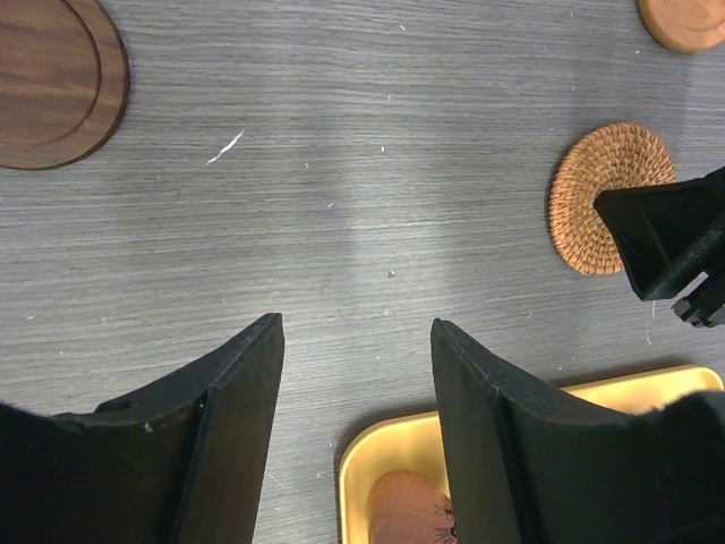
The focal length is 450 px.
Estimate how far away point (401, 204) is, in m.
0.26
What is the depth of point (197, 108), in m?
0.22
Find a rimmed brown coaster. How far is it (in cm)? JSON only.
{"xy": [623, 155], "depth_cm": 28.1}
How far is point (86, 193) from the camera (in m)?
0.21
